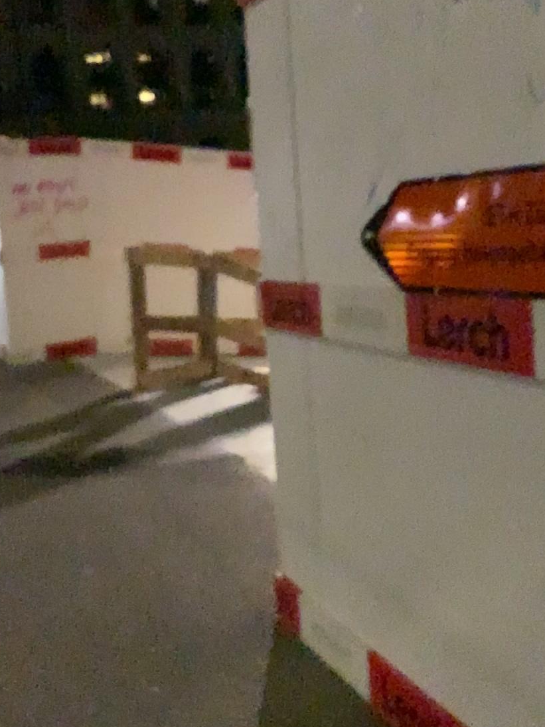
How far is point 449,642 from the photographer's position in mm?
2483

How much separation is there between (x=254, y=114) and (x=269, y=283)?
527mm

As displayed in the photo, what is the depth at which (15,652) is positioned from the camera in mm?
3416

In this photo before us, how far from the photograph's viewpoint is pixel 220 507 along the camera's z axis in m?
4.78

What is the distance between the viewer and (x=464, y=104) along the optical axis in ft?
6.95

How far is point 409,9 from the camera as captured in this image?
228 centimetres

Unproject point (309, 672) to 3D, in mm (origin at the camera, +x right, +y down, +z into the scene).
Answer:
(107, 874, 3074)

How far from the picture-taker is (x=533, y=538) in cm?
210

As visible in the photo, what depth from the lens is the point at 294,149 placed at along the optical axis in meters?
3.05

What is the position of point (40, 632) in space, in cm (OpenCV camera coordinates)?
(-75, 87, 356)

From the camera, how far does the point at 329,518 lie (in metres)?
3.07

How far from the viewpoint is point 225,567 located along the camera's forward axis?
13.3 ft

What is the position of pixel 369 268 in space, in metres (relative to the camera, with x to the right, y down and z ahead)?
(0.24, -0.24, 2.66)
